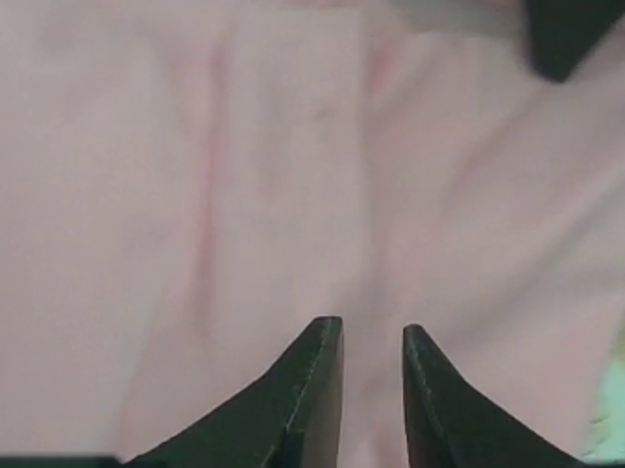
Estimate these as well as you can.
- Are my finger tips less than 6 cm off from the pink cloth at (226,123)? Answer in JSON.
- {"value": false}
